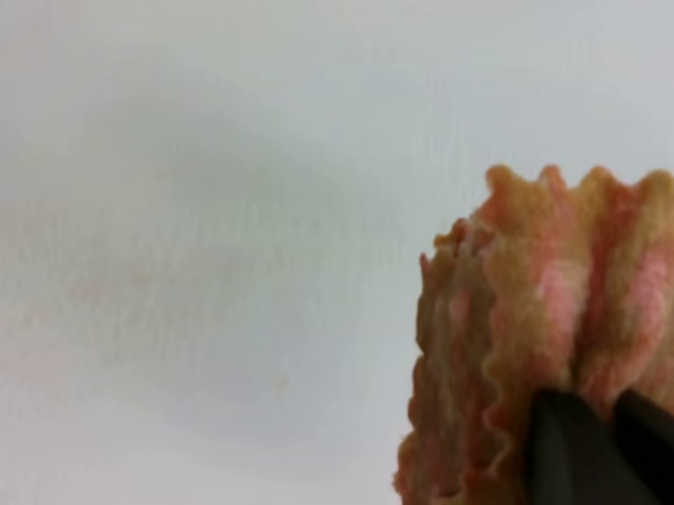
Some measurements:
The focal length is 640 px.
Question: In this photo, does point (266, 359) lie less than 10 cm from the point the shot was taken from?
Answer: no

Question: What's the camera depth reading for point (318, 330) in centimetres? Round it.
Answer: 26 cm

